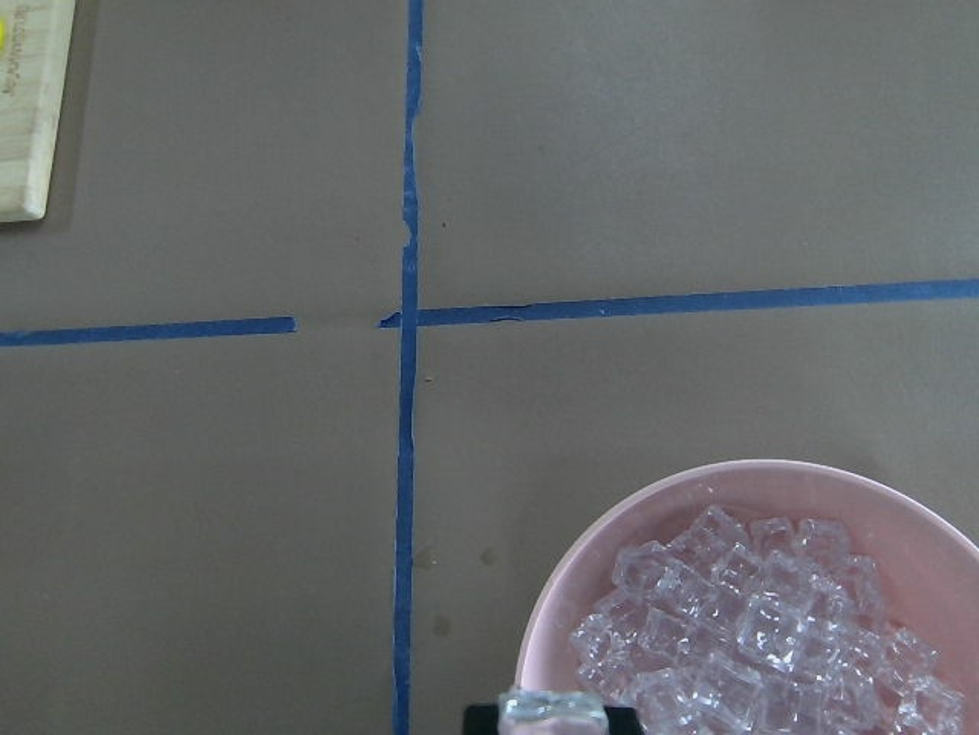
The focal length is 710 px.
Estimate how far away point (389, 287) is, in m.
0.431
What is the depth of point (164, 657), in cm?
40.9
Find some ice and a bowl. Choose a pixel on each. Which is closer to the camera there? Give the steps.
Ice: at (820, 539), depth ~ 32.7 cm
Bowl: at (926, 559), depth ~ 29.0 cm
Compare the depths: 29.0 < 32.7
Answer: bowl
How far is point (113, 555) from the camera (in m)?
0.426
